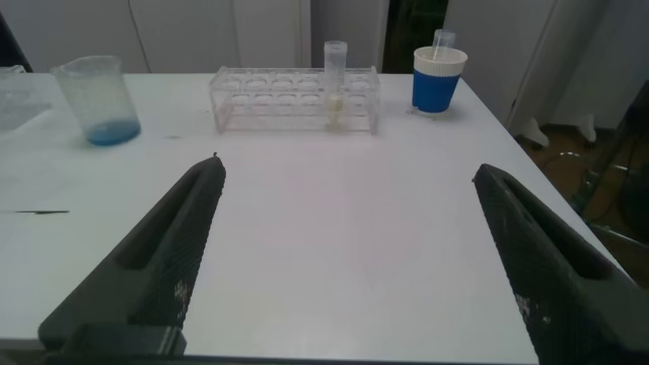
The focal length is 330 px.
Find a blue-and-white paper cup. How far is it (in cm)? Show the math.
Position in the image: (438, 72)
Edge pixels: (435, 113), (440, 58)
Apparent span = √((440 − 435)² + (113 − 58)²) = 55 px
Real span ≈ 8.5 cm
Depth = focal length × real span ÷ apparent span = 330 × 8.5 ÷ 55 = 51.0 cm
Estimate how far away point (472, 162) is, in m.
0.42
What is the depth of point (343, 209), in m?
0.36
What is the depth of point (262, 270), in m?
0.30
